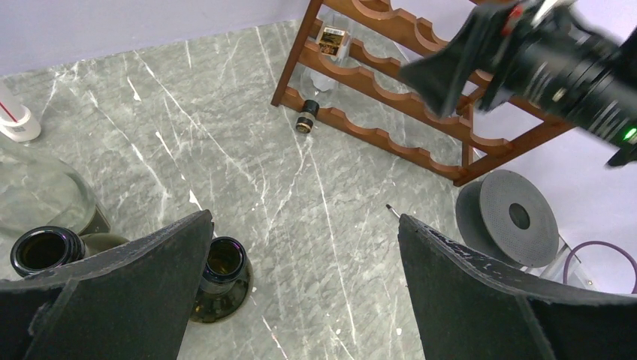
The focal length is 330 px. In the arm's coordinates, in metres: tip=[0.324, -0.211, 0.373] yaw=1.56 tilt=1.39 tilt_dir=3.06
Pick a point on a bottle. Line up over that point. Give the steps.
Bottle: at (226, 277)
Going straight down, the gripper lands at: (246, 283)
Error right in the picture ≈ -0.026 m
Error up in the picture ≈ -0.015 m
Picture right, in the arm's axes = (cos(yaw), sin(yaw)) = (cos(1.56), sin(1.56)) = (0.011, 1.000)
Picture up, in the arm's axes = (-sin(yaw), cos(yaw)) = (-1.000, 0.011)
Move = error right · picture right + error up · picture up = -0.026 · (0.011, 1.000) + (-0.015) · (-1.000, 0.011) = (0.015, -0.026) m
Target = tip + move = (0.324, -0.211) + (0.015, -0.026) = (0.339, -0.237) m
Distance to move = √(0.015² + (-0.026)²) = 0.030 m
Lined up before the move (within 0.02 m)? 0.030 ≥ 0.02, so no
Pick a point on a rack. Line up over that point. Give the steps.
Rack: at (403, 28)
Going straight down, the gripper lands at: (246, 283)
Error right in the picture ≈ 0.150 m
Error up in the picture ≈ 0.312 m
Picture right, in the arm's axes = (cos(yaw), sin(yaw)) = (cos(1.56), sin(1.56)) = (0.011, 1.000)
Picture up, in the arm's axes = (-sin(yaw), cos(yaw)) = (-1.000, 0.011)
Move = error right · picture right + error up · picture up = 0.150 · (0.011, 1.000) + 0.312 · (-1.000, 0.011) = (-0.310, 0.153) m
Target = tip + move = (0.324, -0.211) + (-0.310, 0.153) = (0.014, -0.058) m
Distance to move = √((-0.310)² + 0.153²) = 0.346 m
Lined up before the move (within 0.02 m)? 0.346 ≥ 0.02, so no
